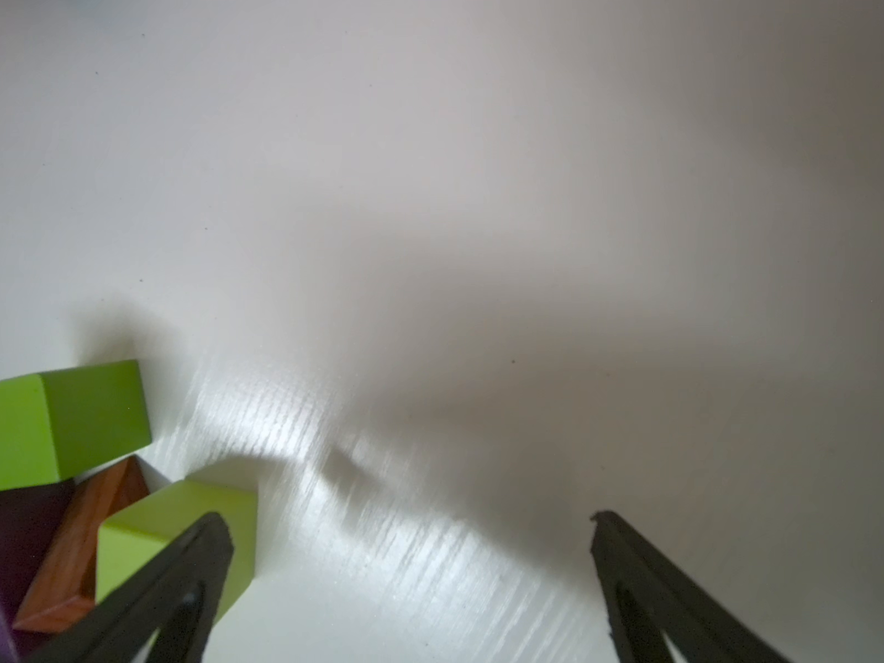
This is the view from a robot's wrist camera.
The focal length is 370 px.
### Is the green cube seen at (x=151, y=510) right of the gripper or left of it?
Left for the green cube seen at (x=151, y=510).

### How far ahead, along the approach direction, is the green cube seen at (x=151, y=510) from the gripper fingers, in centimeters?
Around 1.2 centimeters forward.

